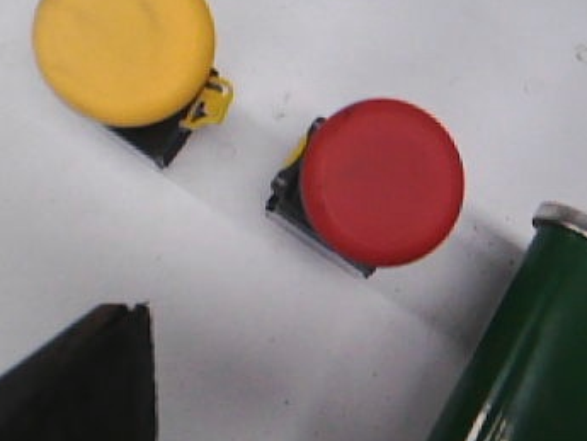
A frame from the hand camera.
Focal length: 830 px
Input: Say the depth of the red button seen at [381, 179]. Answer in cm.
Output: 19
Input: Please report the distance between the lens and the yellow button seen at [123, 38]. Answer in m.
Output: 0.19
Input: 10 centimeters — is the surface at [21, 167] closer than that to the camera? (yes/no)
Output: No.
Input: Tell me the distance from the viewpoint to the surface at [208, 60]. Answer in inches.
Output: 8
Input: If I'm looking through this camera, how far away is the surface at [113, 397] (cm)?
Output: 11
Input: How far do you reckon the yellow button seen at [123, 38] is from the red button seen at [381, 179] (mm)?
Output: 66
